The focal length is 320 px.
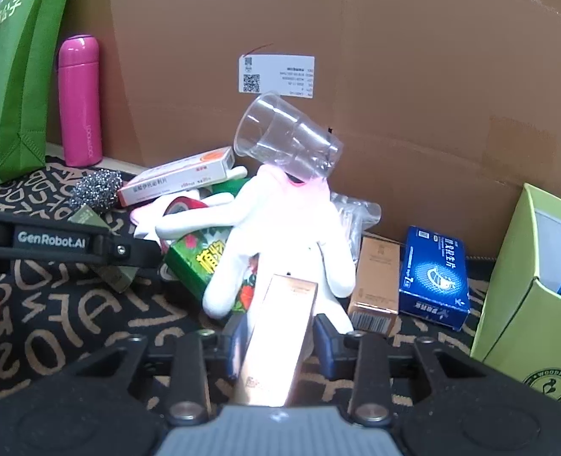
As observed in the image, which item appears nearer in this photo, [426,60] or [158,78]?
[426,60]

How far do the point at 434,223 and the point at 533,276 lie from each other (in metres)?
0.187

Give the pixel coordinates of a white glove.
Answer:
[278, 230]

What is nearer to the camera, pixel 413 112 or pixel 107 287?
pixel 107 287

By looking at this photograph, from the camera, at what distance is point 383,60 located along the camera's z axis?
0.254 meters

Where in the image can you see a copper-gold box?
(278, 341)

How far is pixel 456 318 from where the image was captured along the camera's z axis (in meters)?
0.194

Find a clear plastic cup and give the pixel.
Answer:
(286, 139)

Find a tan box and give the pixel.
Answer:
[378,277]

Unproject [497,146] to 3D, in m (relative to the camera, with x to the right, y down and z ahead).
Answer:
(0.199, -0.081, 0.239)

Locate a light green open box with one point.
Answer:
[554, 307]

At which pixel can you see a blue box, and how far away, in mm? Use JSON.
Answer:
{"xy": [435, 277], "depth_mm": 217}

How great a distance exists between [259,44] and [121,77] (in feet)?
0.726

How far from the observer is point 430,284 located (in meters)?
0.211

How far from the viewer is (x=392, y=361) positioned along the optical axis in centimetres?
8.6

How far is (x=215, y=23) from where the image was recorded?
0.979ft

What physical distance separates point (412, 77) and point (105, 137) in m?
0.433

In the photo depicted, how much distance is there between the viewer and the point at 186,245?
0.179 meters

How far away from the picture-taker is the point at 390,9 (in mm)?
227

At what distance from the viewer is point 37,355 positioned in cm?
13.1

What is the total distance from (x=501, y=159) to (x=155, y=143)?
413 millimetres

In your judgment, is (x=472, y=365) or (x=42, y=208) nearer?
(x=472, y=365)

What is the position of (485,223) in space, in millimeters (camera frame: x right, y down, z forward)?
(205, -9, 272)
